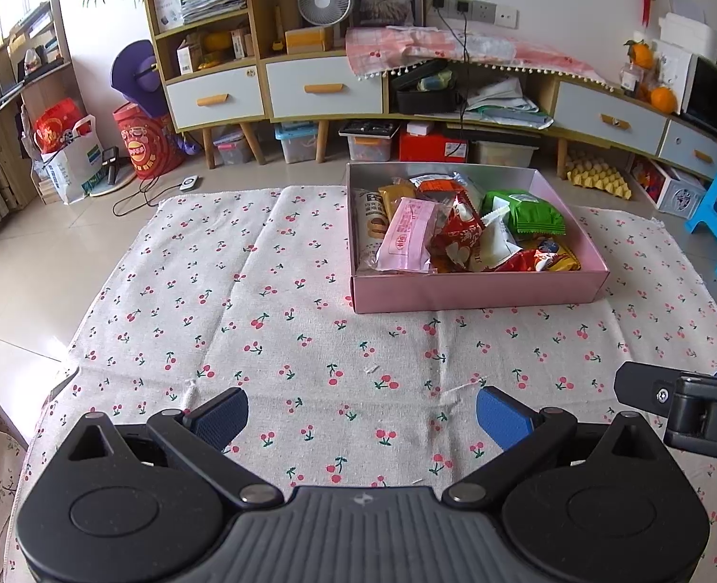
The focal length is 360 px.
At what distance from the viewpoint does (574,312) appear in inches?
11.93

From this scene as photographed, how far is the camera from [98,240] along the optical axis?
1.051 m

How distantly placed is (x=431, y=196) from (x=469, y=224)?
0.067 metres

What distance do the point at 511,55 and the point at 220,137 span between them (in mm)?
1044

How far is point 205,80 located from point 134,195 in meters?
0.563

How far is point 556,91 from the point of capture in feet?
2.775

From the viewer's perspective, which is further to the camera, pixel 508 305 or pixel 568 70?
pixel 568 70

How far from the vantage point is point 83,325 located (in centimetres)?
31.7

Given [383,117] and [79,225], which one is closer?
[383,117]

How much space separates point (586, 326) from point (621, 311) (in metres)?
0.059

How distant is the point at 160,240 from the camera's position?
1.340 feet

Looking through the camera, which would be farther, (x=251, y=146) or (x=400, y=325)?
(x=251, y=146)

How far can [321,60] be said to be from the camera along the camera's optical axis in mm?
899

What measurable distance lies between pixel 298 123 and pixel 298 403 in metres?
1.122

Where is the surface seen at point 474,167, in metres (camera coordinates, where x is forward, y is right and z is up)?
(0.408, 0.143, 0.155)

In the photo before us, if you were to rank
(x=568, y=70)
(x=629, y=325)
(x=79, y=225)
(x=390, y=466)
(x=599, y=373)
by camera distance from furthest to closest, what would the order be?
(x=79, y=225), (x=568, y=70), (x=629, y=325), (x=599, y=373), (x=390, y=466)

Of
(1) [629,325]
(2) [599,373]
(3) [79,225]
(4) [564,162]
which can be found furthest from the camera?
(3) [79,225]

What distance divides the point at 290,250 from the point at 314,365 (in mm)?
146

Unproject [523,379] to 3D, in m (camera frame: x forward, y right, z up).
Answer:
(0.259, 0.134, -0.070)

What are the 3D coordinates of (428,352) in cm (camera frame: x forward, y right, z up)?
(27.9, 5.6, -4.9)

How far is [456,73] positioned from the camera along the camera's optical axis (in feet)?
3.057

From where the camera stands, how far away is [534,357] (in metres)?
0.273

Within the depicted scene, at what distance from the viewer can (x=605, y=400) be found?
236 mm
